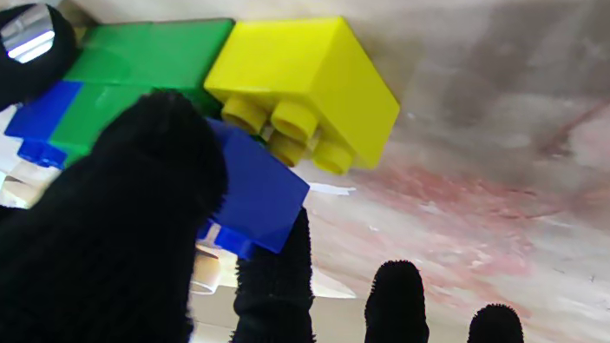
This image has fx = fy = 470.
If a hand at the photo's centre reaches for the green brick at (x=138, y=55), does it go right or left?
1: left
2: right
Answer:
1
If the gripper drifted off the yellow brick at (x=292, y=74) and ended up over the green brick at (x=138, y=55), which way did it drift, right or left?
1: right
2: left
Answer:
2
